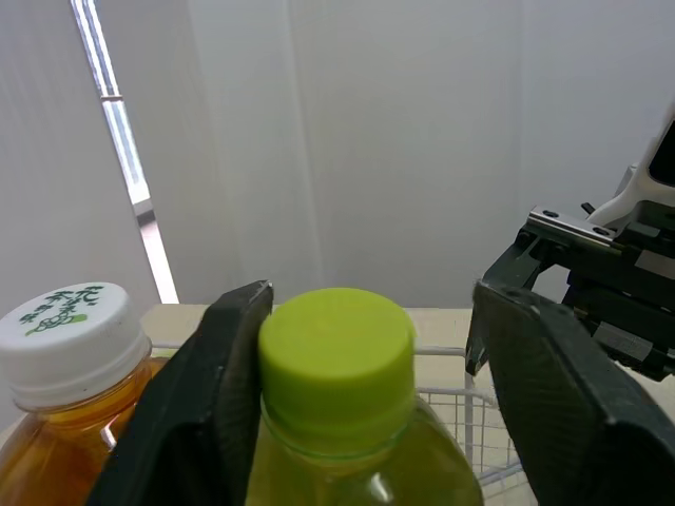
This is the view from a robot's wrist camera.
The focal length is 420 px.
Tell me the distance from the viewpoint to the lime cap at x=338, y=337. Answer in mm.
80 millimeters.
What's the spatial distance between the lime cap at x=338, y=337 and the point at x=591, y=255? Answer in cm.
12.2 centimeters.
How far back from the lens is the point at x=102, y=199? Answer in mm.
800 millimeters.
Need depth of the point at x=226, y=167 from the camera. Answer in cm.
81.5 centimeters.
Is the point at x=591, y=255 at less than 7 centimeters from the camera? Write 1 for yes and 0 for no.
0
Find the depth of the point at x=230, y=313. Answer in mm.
80 millimeters.
